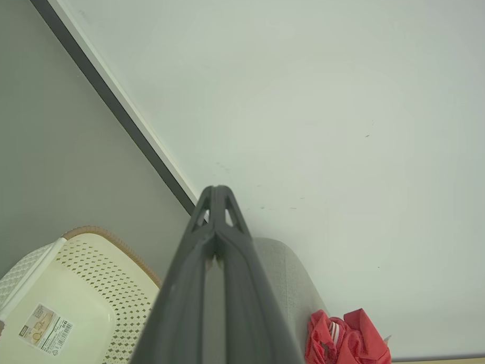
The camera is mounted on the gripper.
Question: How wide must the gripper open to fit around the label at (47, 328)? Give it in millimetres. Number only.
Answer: 78

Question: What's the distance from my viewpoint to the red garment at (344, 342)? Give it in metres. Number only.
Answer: 0.537

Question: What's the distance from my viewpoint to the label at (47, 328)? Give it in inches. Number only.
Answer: 17.2

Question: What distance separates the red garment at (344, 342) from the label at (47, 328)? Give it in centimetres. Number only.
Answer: 59.8

